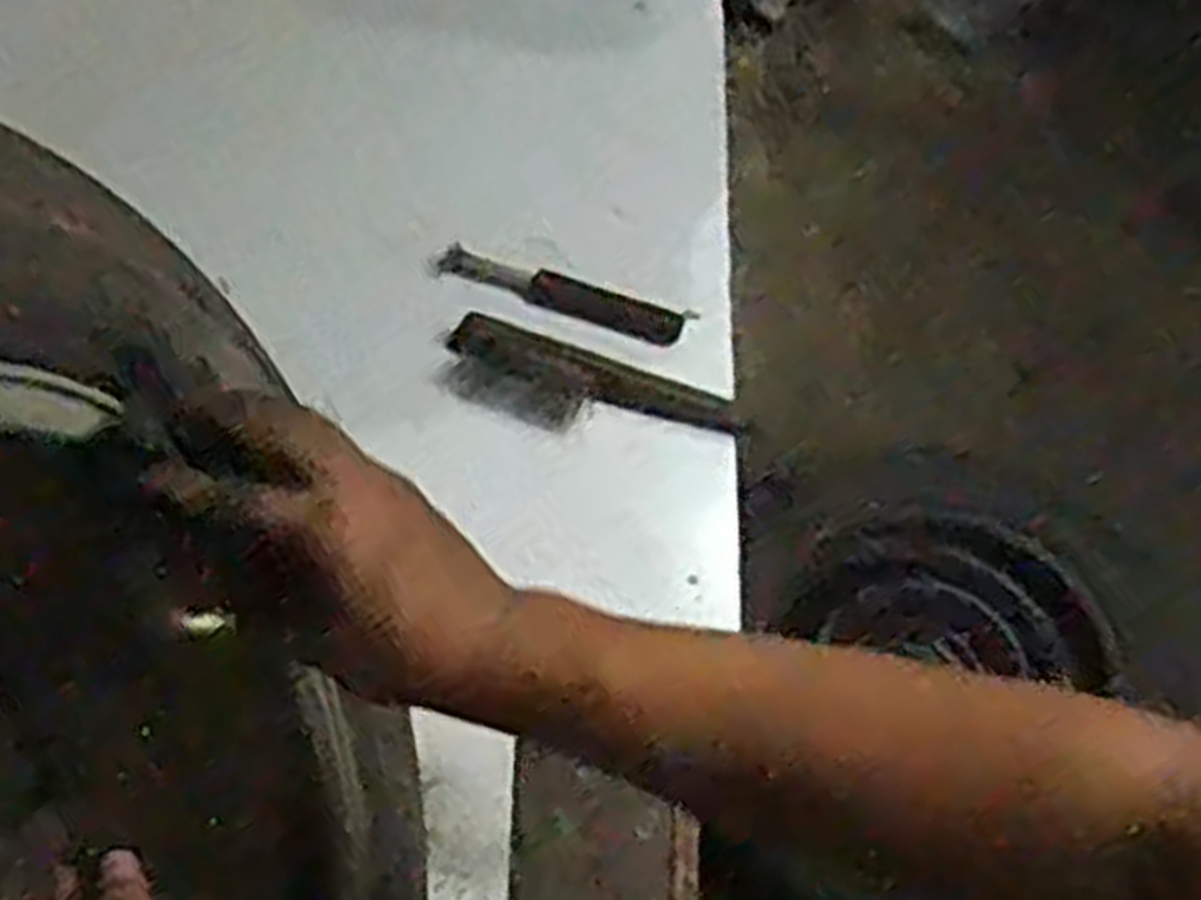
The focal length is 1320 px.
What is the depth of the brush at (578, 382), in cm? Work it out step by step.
Opposite edges: (449, 333), (745, 429)
Actual size across the line of sight ≈ 20.6 cm
Size in the image = √((745 − 449)² + (429 − 333)²) = 311 px
Distance from the camera = focal length × actual size ÷ size in the image = 1320 × 20.6 ÷ 311 = 87.4 cm
